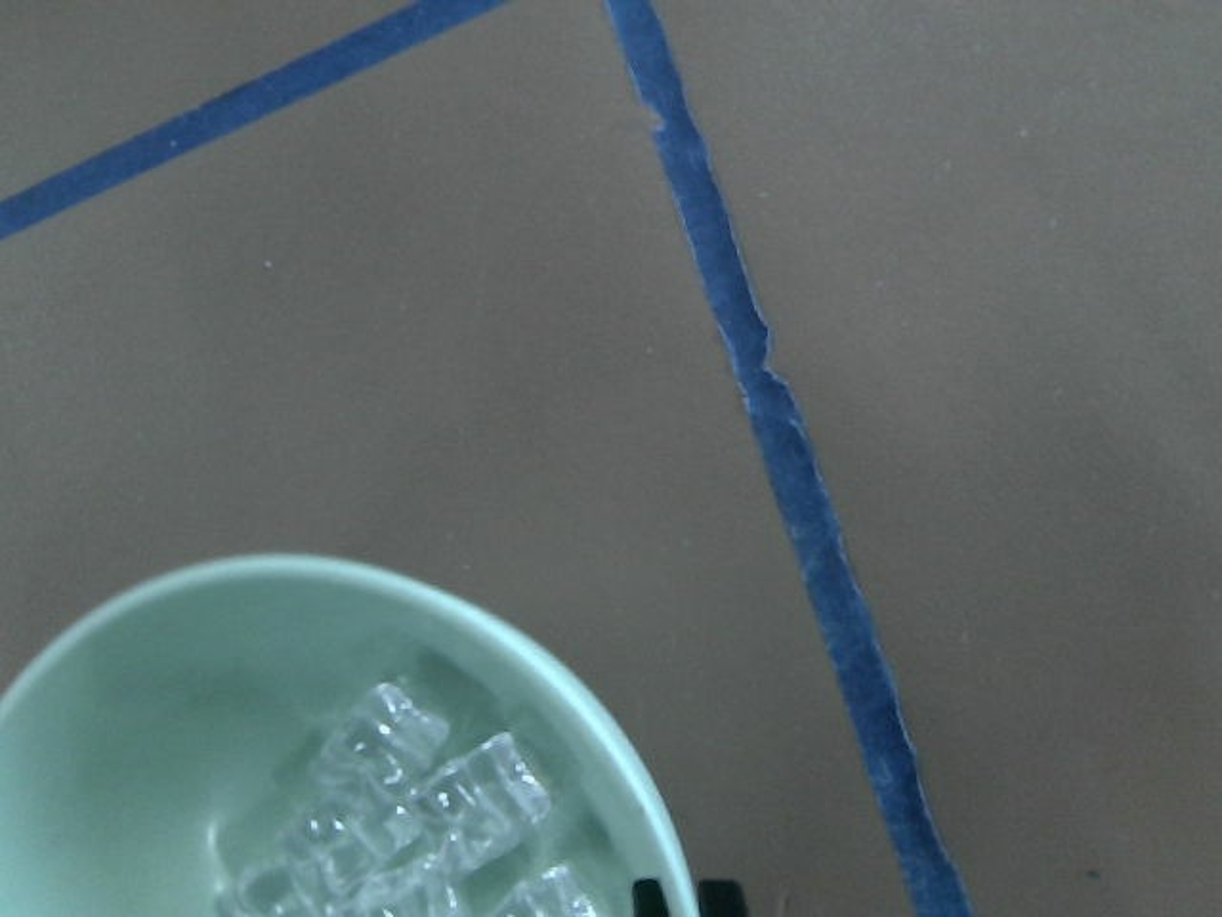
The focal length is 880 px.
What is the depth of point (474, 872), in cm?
17.4
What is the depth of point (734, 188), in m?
0.183
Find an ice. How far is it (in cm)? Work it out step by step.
Pixel: (482, 803)
Endpoints: (429, 835), (533, 775)
Size in pixels = sqrt((533 - 429)**2 + (835 - 775)**2) = 120 px
Actual size ~ 2.4 cm
Depth = focal length * actual size / size in pixels = 880 * 2.4 / 120 = 17.6 cm
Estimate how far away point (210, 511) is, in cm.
20.4
